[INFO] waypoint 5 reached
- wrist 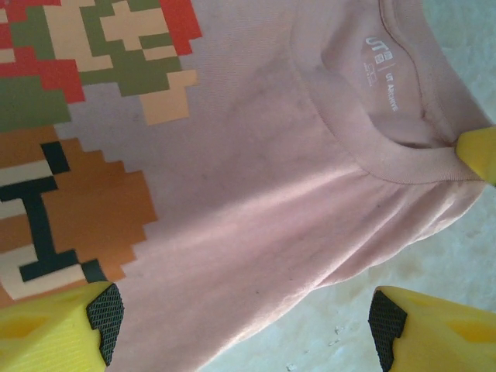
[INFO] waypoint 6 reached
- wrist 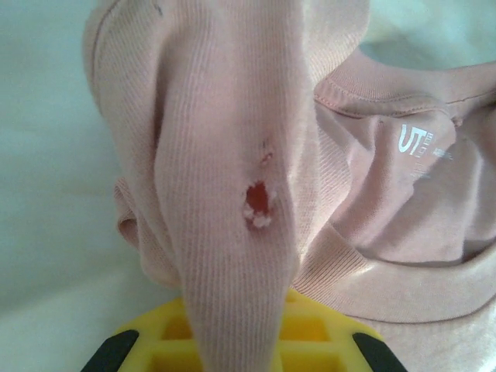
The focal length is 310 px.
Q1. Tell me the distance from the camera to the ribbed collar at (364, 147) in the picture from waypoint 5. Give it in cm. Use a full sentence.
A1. From the lens, the ribbed collar at (364, 147) in the picture from waypoint 5 is about 19.2 cm away.

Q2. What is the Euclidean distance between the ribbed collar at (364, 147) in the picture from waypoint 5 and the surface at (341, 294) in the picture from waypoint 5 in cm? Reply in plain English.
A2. Straight-line distance, the ribbed collar at (364, 147) in the picture from waypoint 5 to the surface at (341, 294) in the picture from waypoint 5: 11.5 cm.

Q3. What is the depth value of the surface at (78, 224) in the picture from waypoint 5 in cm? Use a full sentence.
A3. Measured from the camera, the surface at (78, 224) in the picture from waypoint 5 is 13.5 cm away.

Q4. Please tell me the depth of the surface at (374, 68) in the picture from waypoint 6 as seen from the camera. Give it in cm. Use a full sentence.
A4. The surface at (374, 68) in the picture from waypoint 6 has a depth from the camera of 15.8 cm.

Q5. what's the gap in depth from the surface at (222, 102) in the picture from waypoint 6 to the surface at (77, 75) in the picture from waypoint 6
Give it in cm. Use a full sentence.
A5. Taking the surface at (222, 102) in the picture from waypoint 6 as the reference, the surface at (77, 75) in the picture from waypoint 6 is farther away by 4.6 cm.

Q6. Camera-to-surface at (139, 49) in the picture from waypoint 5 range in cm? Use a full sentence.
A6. Judging by eye, the surface at (139, 49) in the picture from waypoint 5 is 15.4 cm from the camera.

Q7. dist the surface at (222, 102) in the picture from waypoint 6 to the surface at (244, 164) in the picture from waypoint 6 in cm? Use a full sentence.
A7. The actual distance between the surface at (222, 102) in the picture from waypoint 6 and the surface at (244, 164) in the picture from waypoint 6 is close to 1.4 cm.

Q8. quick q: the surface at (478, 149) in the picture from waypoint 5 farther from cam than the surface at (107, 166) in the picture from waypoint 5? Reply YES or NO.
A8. YES

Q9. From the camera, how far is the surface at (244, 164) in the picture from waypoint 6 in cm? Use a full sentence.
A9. From where the picture was taken, the surface at (244, 164) in the picture from waypoint 6 is about 6.3 cm away.

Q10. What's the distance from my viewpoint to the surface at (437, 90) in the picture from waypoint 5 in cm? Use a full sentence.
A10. The distance from the camera to the surface at (437, 90) in the picture from waypoint 5 comes out to 21.6 cm.

